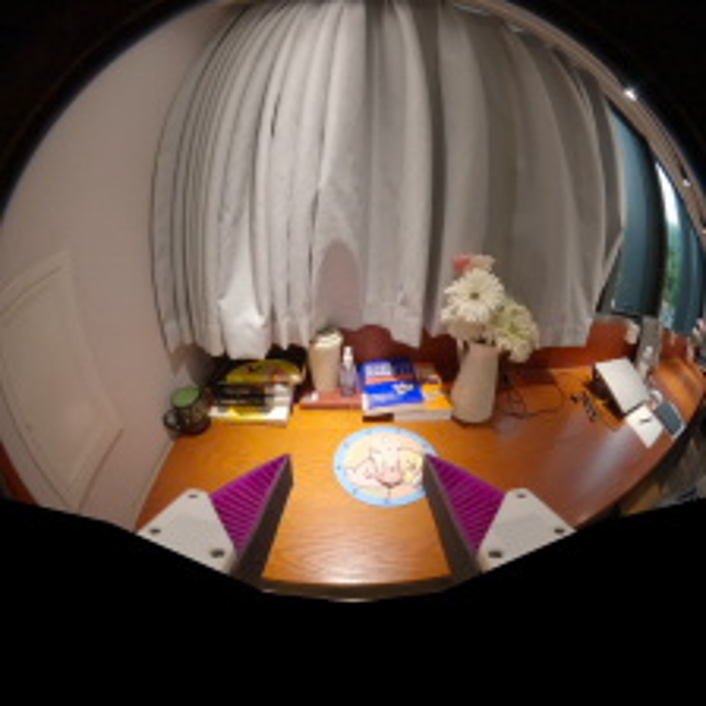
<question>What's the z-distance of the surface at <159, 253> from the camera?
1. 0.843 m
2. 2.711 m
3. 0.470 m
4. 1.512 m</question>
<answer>3. 0.470 m</answer>
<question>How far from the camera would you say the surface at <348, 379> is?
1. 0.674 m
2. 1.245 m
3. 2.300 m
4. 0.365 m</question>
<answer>1. 0.674 m</answer>
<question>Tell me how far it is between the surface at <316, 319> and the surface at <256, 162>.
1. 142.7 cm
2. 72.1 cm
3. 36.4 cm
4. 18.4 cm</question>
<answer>3. 36.4 cm</answer>
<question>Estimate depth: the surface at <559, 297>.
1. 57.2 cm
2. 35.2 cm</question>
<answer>1. 57.2 cm</answer>
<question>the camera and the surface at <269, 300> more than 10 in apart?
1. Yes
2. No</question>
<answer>1. Yes</answer>
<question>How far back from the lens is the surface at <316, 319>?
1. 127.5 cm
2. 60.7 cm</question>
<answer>2. 60.7 cm</answer>
